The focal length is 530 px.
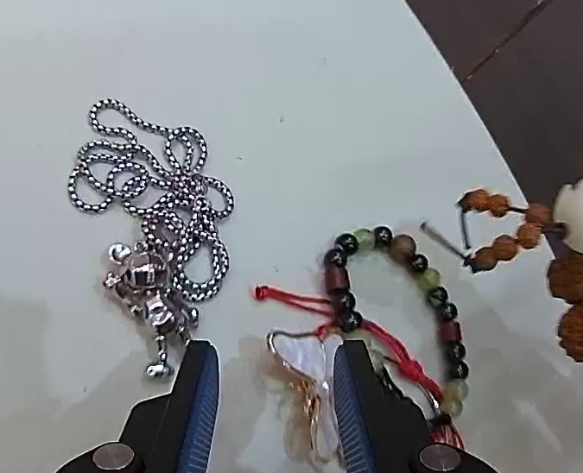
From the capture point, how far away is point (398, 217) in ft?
0.627

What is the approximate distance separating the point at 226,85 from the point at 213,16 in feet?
0.112

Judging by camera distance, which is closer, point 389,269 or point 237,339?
point 237,339

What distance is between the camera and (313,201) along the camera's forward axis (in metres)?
0.180

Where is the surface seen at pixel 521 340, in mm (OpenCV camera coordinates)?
(90, 41, 192)

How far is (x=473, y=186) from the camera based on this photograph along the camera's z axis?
0.213m

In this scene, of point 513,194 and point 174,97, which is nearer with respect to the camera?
point 174,97

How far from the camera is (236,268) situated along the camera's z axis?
159mm

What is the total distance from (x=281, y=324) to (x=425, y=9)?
59.6cm

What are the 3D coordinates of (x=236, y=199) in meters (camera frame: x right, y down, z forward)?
(-0.018, -0.012, 0.169)

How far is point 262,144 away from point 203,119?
0.022 metres

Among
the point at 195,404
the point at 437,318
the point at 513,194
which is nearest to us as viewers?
the point at 195,404

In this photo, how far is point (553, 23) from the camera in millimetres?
491

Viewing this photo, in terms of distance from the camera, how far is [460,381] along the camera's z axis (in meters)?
0.172

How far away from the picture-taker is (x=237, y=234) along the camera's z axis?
0.538ft

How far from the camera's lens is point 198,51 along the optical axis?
0.608ft

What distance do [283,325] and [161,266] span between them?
0.041 meters

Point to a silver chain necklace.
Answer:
(155, 213)
